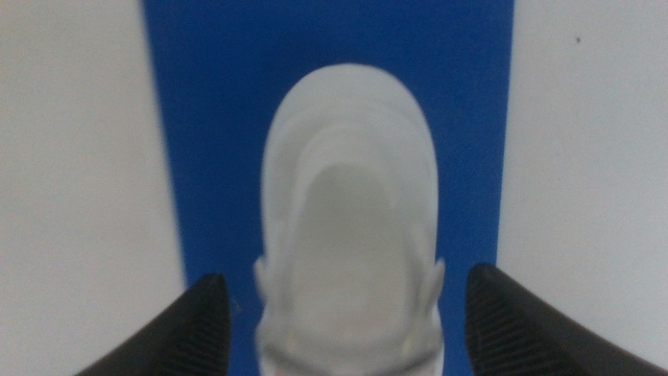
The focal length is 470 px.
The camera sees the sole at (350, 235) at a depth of 0.163 m.
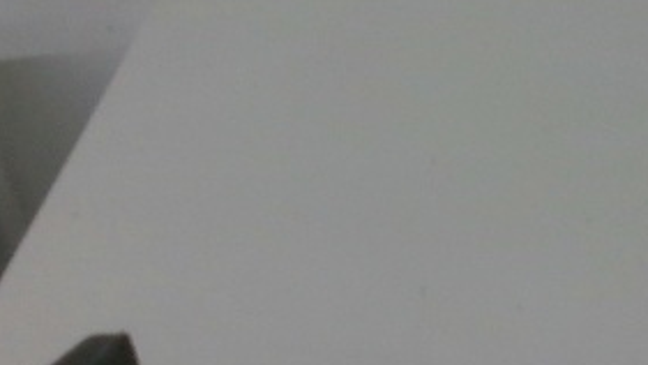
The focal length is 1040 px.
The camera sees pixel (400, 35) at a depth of 0.569 m.
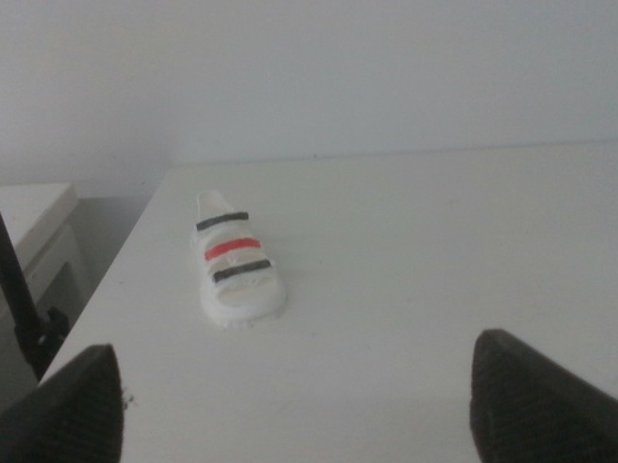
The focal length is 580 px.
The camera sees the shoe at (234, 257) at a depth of 0.409 m.
